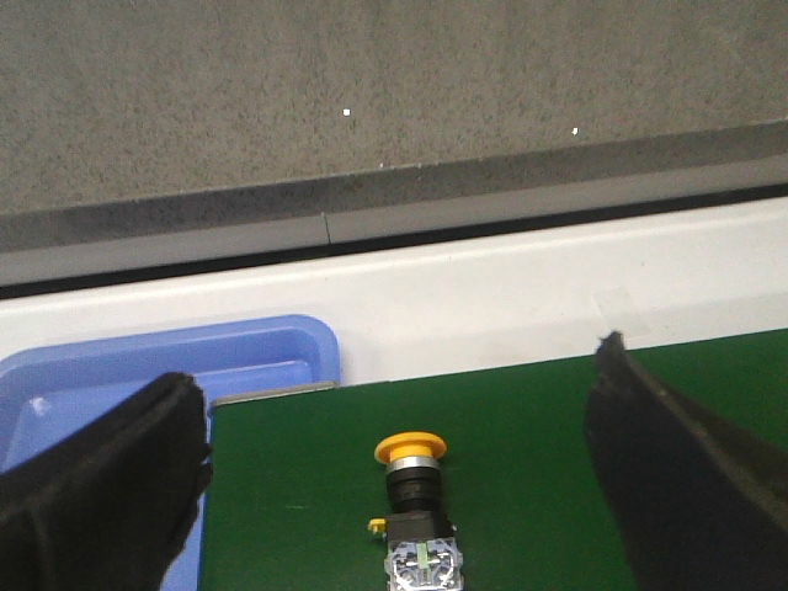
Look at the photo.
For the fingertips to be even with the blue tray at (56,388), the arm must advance 0.30 m.
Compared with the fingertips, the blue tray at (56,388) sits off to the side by 0.24 m to the left.
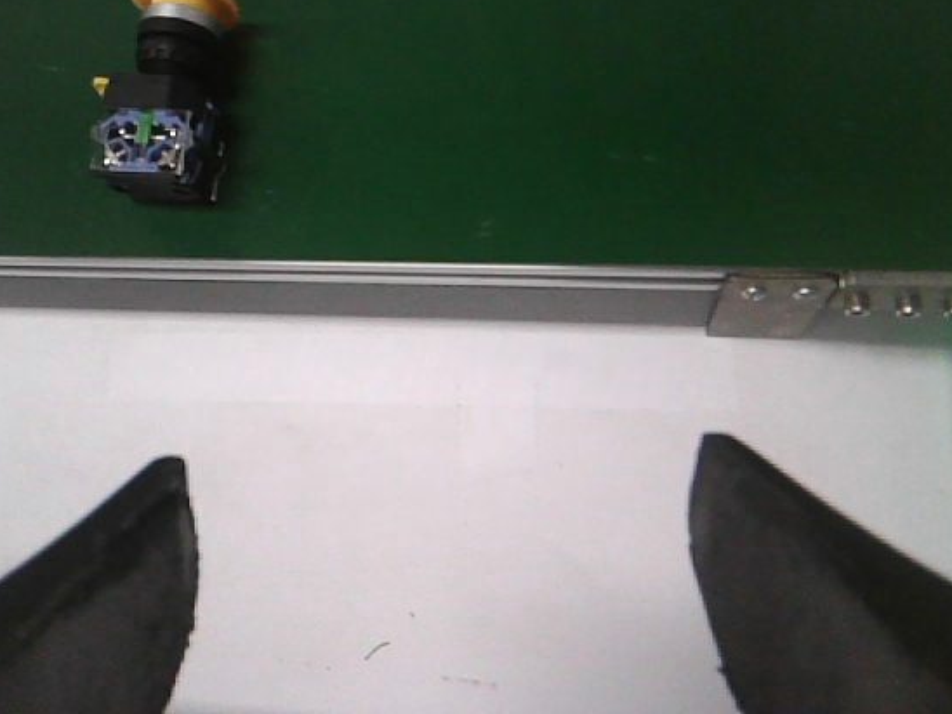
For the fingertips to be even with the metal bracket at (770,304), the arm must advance 0.16 m.
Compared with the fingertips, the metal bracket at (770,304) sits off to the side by 0.11 m to the right.
